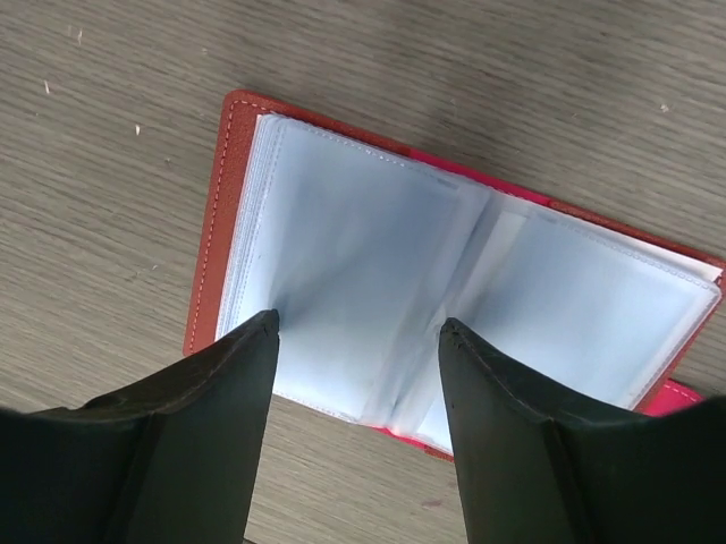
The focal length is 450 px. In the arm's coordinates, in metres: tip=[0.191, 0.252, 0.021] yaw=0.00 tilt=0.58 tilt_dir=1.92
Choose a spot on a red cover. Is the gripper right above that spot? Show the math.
Red cover: at (243, 107)
Spot straight below the gripper: (359, 319)
Error right in the picture ≈ -0.037 m
Error up in the picture ≈ 0.068 m
Picture right, in the arm's axes = (cos(yaw), sin(yaw)) = (cos(0.00), sin(0.00)) = (1.000, 0.000)
Picture up, in the arm's axes = (-sin(yaw), cos(yaw)) = (0.000, 1.000)
Move = error right × picture right + error up × picture up = -0.037 × (1.000, 0.000) + 0.068 × (0.000, 1.000) = (-0.037, 0.068) m
Target = tip + move = (0.191, 0.252) + (-0.037, 0.068) = (0.154, 0.320) m
Length of the move = √((-0.037)² + 0.068²) = 0.077 m
Lined up (within 0.02 m)? 0.077 ≥ 0.02, so no
